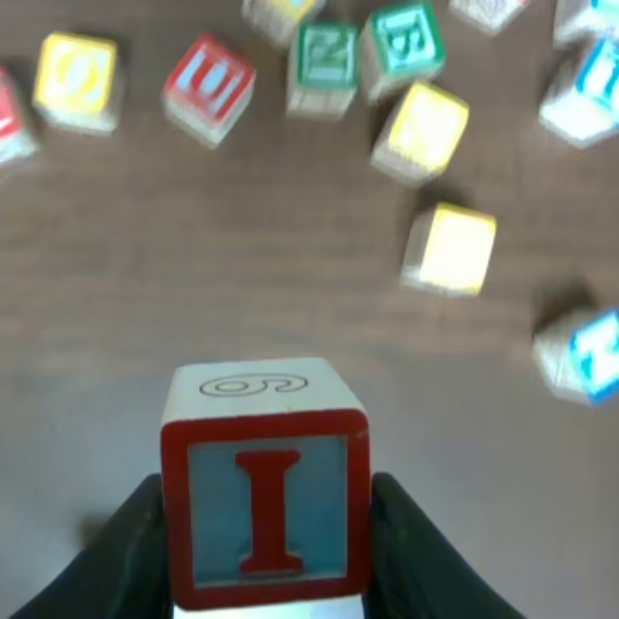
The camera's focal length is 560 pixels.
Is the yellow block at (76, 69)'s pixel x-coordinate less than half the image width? yes
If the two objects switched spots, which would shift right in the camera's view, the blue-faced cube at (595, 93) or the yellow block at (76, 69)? the yellow block
